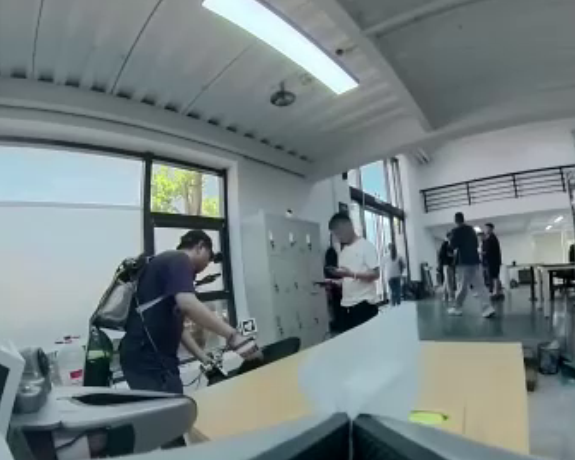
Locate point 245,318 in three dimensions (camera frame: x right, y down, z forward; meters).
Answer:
(-0.492, 0.962, 2.791)

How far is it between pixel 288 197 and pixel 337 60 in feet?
6.776

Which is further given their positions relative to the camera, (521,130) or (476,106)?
(521,130)

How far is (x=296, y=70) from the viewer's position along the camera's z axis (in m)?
2.078

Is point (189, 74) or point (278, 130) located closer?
point (189, 74)

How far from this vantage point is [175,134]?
249.7 centimetres

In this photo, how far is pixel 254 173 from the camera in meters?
3.192

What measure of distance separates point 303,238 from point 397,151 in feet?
5.062

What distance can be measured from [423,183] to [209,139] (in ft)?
14.243

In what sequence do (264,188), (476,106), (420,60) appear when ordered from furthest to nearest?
(264,188)
(476,106)
(420,60)

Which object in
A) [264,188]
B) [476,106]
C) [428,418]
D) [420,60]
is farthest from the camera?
[264,188]

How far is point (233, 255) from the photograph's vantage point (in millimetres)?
2974

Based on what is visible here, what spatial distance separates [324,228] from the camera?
389.8 cm

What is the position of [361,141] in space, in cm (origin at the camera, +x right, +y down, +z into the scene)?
(88.8, -114.9, 316.7)

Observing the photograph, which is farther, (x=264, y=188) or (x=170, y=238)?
(x=264, y=188)

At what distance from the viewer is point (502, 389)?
0.449 metres

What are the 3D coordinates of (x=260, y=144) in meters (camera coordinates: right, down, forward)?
(-0.335, -1.027, 3.201)

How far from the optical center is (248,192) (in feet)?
10.153

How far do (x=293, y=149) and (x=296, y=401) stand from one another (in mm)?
3169

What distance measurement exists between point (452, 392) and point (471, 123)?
2761 mm

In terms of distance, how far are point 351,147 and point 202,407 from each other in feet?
10.635

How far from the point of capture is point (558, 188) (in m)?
3.093

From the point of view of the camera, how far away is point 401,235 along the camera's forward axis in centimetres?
493.7
